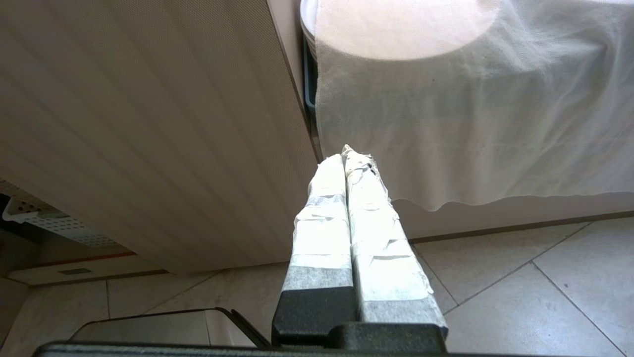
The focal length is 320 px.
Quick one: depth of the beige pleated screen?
Estimated at 0.351 m.
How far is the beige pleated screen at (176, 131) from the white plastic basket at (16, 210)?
Just about 0.542 m.
